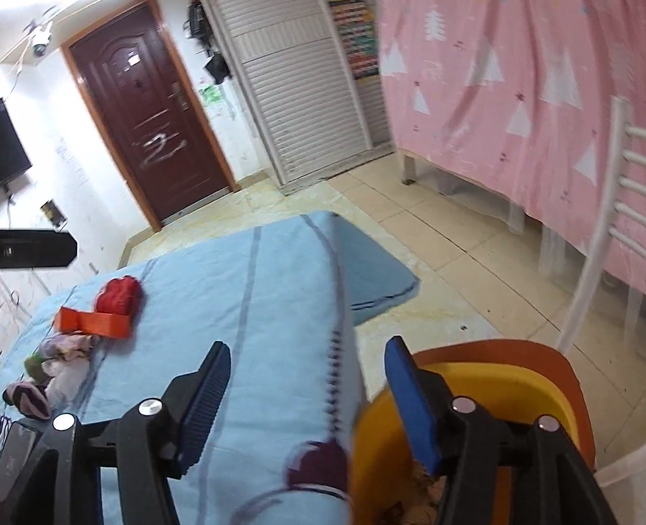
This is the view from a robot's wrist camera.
How do the brown door located at column 142, row 116 and the orange seat located at column 562, row 369 compare, which is closer to the camera?
1) the brown door
2) the orange seat
=> 2)
Which has the lower depth value, point column 177, row 158 or the yellow bin located at column 496, row 379?
1) point column 177, row 158
2) the yellow bin located at column 496, row 379
=> 2)
Of point column 452, row 328 and point column 266, row 208, which one is farther from the camera?
1) point column 452, row 328
2) point column 266, row 208
=> 2)
Tell me which of point column 307, row 315 and point column 266, row 257 sits nearer to the lens.
1) point column 307, row 315
2) point column 266, row 257
=> 1)
Could you check if point column 165, row 77 is closer to the camera than 110cm?
1) No
2) Yes
=> 1)
Camera distance of point column 71, row 397?
1) 7.3cm
2) 20.7cm
3) 12.3cm
=> 2)
